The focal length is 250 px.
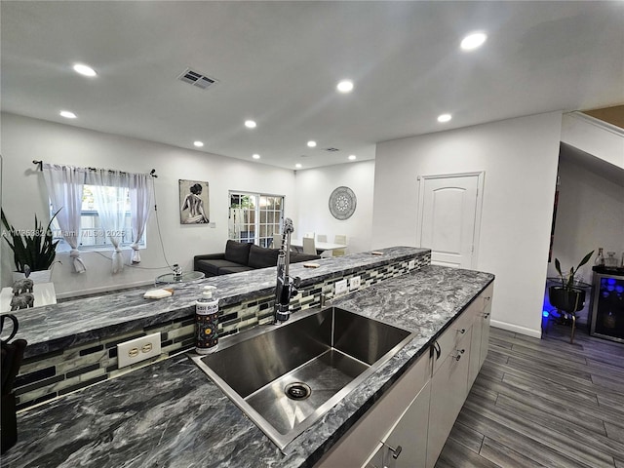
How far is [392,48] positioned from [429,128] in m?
1.98

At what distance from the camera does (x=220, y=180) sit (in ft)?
19.1

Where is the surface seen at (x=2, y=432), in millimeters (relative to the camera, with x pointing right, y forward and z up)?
(-612, 493, -392)

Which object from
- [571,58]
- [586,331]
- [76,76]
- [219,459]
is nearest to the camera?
[219,459]

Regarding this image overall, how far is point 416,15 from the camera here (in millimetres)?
1607

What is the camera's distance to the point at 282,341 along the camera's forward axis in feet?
3.71

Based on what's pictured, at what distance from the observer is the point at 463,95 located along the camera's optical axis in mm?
2605

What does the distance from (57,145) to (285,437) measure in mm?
5367

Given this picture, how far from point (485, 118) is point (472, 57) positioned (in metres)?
1.49

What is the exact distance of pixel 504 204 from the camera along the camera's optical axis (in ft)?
10.6

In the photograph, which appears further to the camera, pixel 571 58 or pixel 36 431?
pixel 571 58

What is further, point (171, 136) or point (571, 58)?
point (171, 136)

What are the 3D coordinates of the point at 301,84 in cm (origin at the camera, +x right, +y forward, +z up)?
(-10, 250, 150)

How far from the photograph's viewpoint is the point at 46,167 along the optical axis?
12.2 feet

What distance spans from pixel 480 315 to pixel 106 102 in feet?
14.9

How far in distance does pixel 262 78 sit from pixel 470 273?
108 inches

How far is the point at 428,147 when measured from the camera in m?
3.82

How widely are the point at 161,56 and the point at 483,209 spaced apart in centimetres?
398

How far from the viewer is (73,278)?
13.2 feet

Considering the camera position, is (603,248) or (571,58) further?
(603,248)

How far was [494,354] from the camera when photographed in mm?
2609

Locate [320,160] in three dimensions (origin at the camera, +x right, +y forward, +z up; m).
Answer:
(0.20, 6.04, 1.78)

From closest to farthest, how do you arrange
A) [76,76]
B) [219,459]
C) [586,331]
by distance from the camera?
1. [219,459]
2. [76,76]
3. [586,331]
